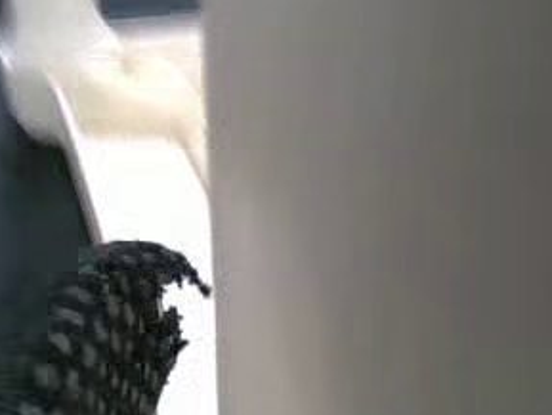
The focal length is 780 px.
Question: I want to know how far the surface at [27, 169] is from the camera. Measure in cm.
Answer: 33.0 centimetres.

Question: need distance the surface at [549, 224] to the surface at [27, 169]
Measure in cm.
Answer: 29.4 centimetres.

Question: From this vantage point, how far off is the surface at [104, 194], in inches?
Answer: 11.9 inches.

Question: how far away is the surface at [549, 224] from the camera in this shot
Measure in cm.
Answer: 6.4 centimetres.

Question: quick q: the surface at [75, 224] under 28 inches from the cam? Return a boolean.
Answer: True

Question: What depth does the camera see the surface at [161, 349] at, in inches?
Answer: 3.2 inches.

